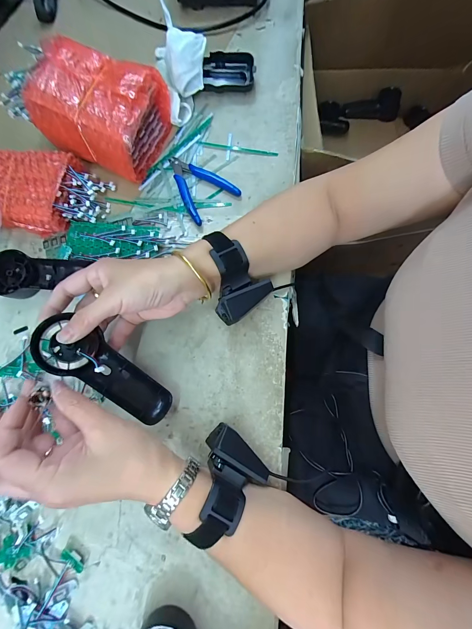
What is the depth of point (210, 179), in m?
0.388
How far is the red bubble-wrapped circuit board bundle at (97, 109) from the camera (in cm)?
38.2
